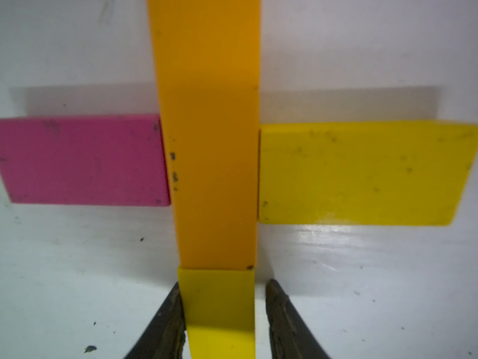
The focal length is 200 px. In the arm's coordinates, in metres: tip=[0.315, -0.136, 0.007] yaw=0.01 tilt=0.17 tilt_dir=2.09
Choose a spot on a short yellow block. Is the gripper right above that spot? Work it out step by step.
Short yellow block: at (217, 302)
Going straight down, the gripper lands at: (227, 290)
Gap right in the image ≈ -0.003 m
Gap up in the image ≈ 0.008 m (as if seen from straight overhead; perspective puts the point's pixel below the landing spot)
Image right, in the arm's axes = (cos(yaw), sin(yaw)) = (cos(0.01), sin(0.01)) = (1.000, 0.010)
Image up, in the arm's axes = (-sin(yaw), cos(yaw)) = (-0.010, 1.000)
Move = gap right * image right + gap up * image up = -0.003 * (1.000, 0.010) + 0.008 * (-0.010, 1.000) = (-0.003, 0.008) m
New position = tip + move = (0.315, -0.136) + (-0.003, 0.008) = (0.312, -0.128) m
Length of the move = sqrt((-0.003)^2 + 0.008^2) = 0.009 m
Lined up (within 0.02 m)? 0.009 < 0.02, so yes
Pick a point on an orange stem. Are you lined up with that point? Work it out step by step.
Orange stem: at (207, 139)
Going straight down, the gripper lands at: (227, 290)
Gap right in the image ≈ -0.004 m
Gap up in the image ≈ 0.068 m
Image right, in the arm's axes = (cos(yaw), sin(yaw)) = (cos(0.01), sin(0.01)) = (1.000, 0.010)
Image up, in the arm's axes = (-sin(yaw), cos(yaw)) = (-0.010, 1.000)
Move = gap right * image right + gap up * image up = -0.004 * (1.000, 0.010) + 0.068 * (-0.010, 1.000) = (-0.005, 0.068) m
New position = tip + move = (0.315, -0.136) + (-0.005, 0.068) = (0.310, -0.068) m
Length of the move = sqrt((-0.005)^2 + 0.068^2) = 0.068 m
Lined up (within 0.02 m)? 0.068 >= 0.02, so no
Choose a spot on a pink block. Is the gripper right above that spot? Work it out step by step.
Pink block: at (76, 160)
Going straight down, the gripper lands at: (227, 290)
Gap right in the image ≈ -0.048 m
Gap up in the image ≈ 0.061 m
Image right, in the arm's axes = (cos(yaw), sin(yaw)) = (cos(0.01), sin(0.01)) = (1.000, 0.010)
Image up, in the arm's axes = (-sin(yaw), cos(yaw)) = (-0.010, 1.000)
Move = gap right * image right + gap up * image up = -0.048 * (1.000, 0.010) + 0.061 * (-0.010, 1.000) = (-0.049, 0.061) m
New position = tip + move = (0.315, -0.136) + (-0.049, 0.061) = (0.266, -0.075) m
Length of the move = sqrt((-0.049)^2 + 0.061^2) = 0.078 m
Lined up (within 0.02 m)? 0.078 >= 0.02, so no
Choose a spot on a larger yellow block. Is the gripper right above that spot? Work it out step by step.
Larger yellow block: at (365, 173)
Going straight down, the gripper lands at: (227, 290)
Gap right in the image ≈ 0.044 m
Gap up in the image ≈ 0.059 m
Image right, in the arm's axes = (cos(yaw), sin(yaw)) = (cos(0.01), sin(0.01)) = (1.000, 0.010)
Image up, in the arm's axes = (-sin(yaw), cos(yaw)) = (-0.010, 1.000)
Move = gap right * image right + gap up * image up = 0.044 * (1.000, 0.010) + 0.059 * (-0.010, 1.000) = (0.043, 0.059) m
New position = tip + move = (0.315, -0.136) + (0.043, 0.059) = (0.358, -0.077) m
Length of the move = sqrt(0.043^2 + 0.059^2) = 0.073 m
Lined up (within 0.02 m)? 0.073 >= 0.02, so no
